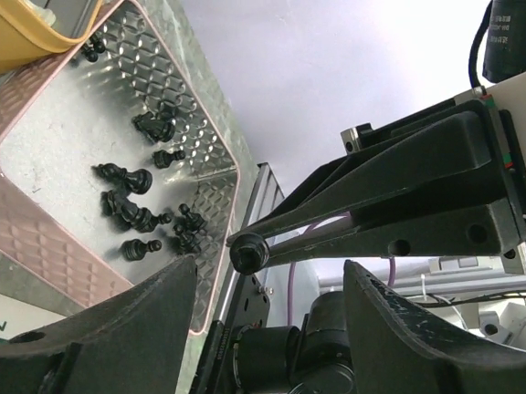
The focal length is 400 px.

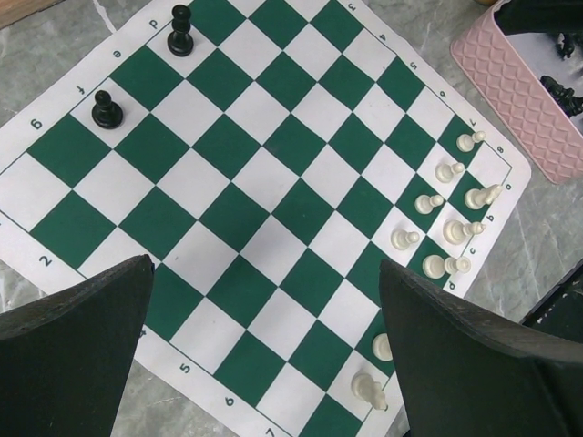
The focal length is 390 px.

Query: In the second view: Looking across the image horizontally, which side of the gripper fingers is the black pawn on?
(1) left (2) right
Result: 1
